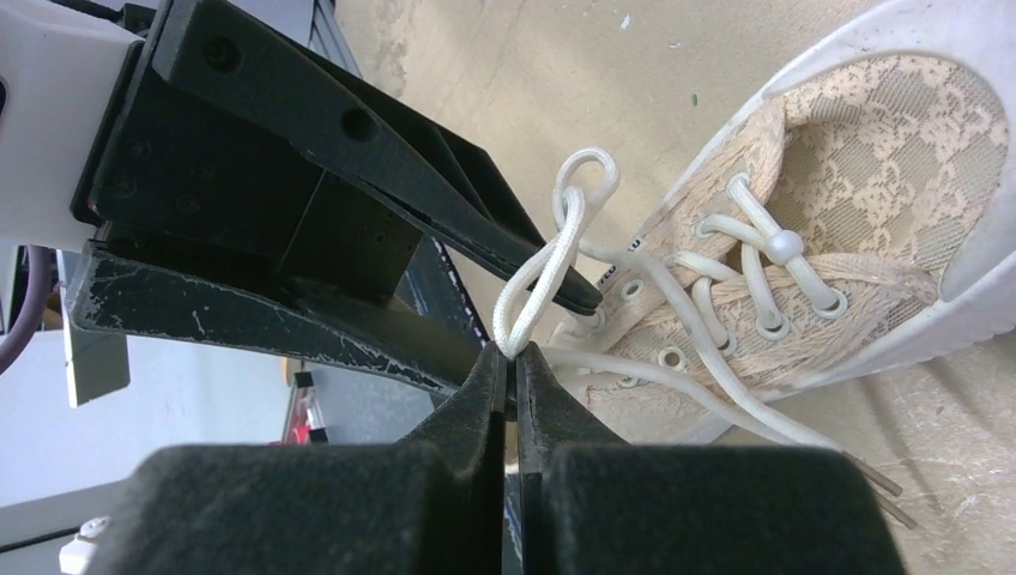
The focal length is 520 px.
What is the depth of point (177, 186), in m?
0.134
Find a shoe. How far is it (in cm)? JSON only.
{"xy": [830, 228], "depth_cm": 15.4}
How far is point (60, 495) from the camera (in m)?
2.011
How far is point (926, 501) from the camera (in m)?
0.169
